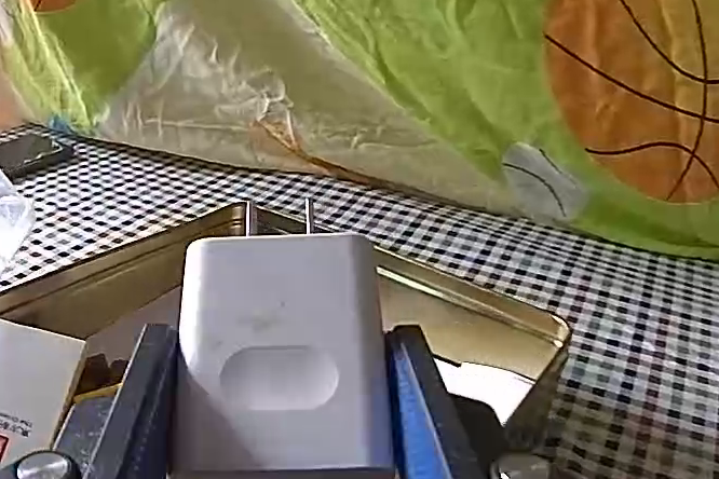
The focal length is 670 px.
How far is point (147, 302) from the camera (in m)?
0.336
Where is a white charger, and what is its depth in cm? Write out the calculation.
Pixel: (284, 389)
Edges: (181, 368), (385, 365)
Apparent span = √((385 − 181)² + (368 − 365)²) = 204 px
Physical span ≈ 3.5 cm
Distance = focal length × physical span ÷ apparent span = 670 × 3.5 ÷ 204 = 11.5 cm
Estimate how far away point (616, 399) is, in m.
0.280
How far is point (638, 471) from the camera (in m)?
0.234
